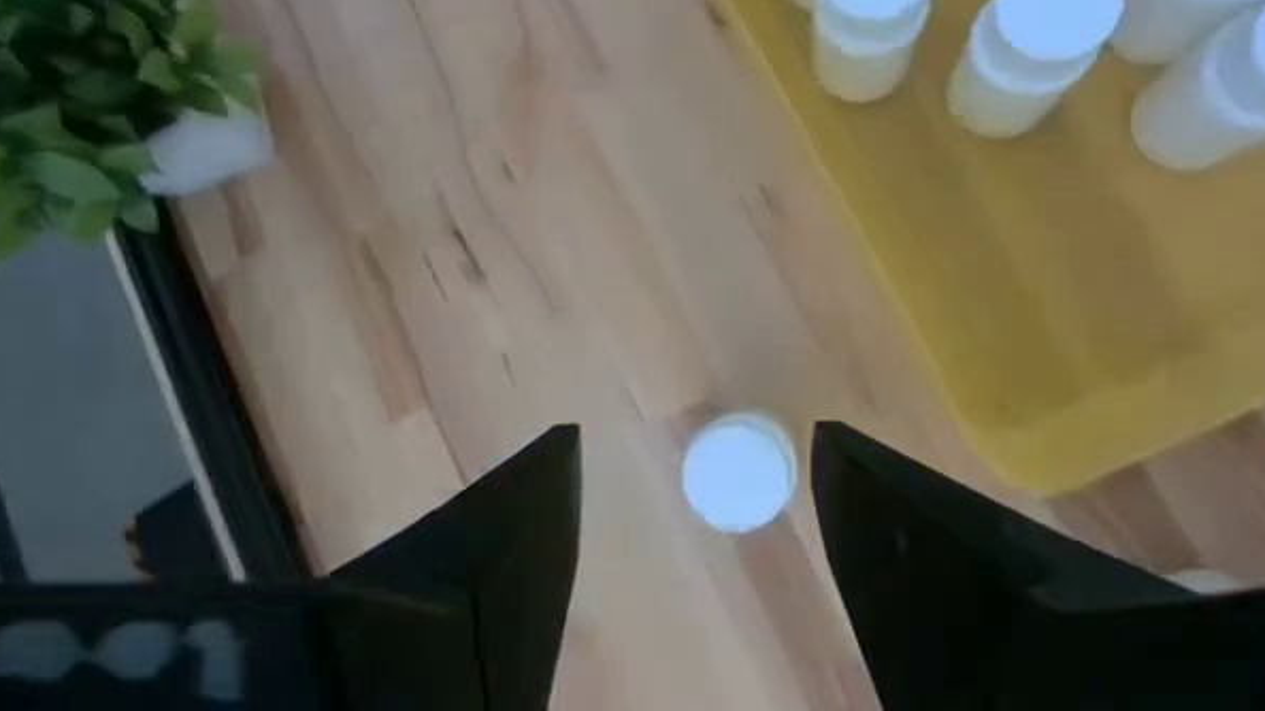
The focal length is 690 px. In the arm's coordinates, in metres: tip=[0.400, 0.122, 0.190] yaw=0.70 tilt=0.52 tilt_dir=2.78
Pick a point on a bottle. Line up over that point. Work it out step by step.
Bottle: at (737, 473)
Going straight down, the gripper lands at: (779, 428)
Gap right in the image ≈ -0.013 m
Gap up in the image ≈ -0.014 m
Image right, in the arm's axes = (cos(yaw), sin(yaw)) = (cos(0.70), sin(0.70)) = (0.765, 0.644)
Image up, in the arm's axes = (-sin(yaw), cos(yaw)) = (-0.644, 0.765)
Move = gap right × image right + gap up × image up = -0.013 × (0.765, 0.644) + (-0.014) × (-0.644, 0.765) = (-0.001, -0.019) m
Target = tip + move = (0.400, 0.122) + (-0.001, -0.019) = (0.399, 0.103) m
Distance to move = √((-0.001)² + (-0.019)²) = 0.019 m
Already lined up (within 0.02 m)? 0.019 < 0.02, so yes
